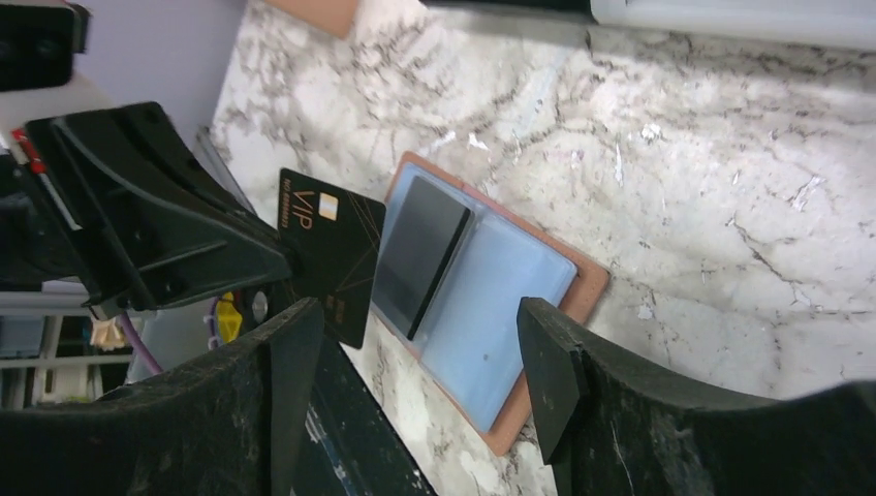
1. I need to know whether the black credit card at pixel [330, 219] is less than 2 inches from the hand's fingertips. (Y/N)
N
